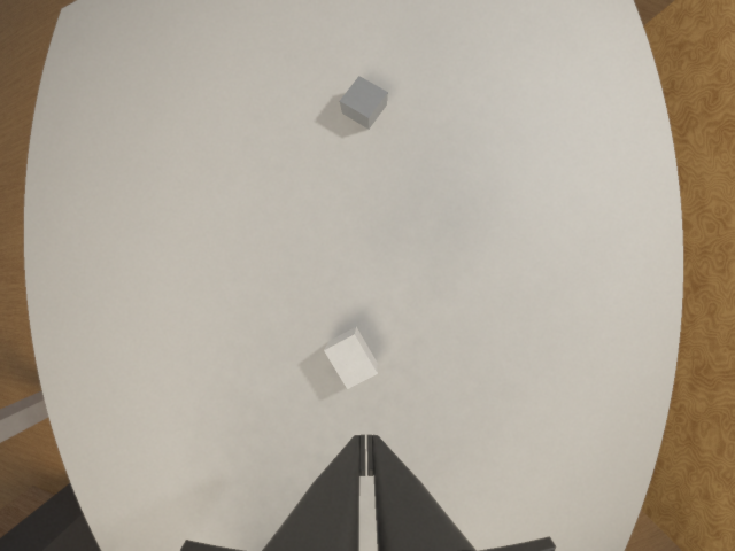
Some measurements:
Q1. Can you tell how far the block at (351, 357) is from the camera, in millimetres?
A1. 272 millimetres

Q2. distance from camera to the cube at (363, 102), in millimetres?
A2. 262 millimetres

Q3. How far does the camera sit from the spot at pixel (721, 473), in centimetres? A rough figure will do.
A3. 29 centimetres

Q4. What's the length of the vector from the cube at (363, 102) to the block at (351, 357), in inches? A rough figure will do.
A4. 8 inches

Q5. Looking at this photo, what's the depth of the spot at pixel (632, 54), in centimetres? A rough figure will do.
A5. 28 centimetres

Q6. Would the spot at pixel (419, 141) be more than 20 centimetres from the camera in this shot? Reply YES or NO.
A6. YES

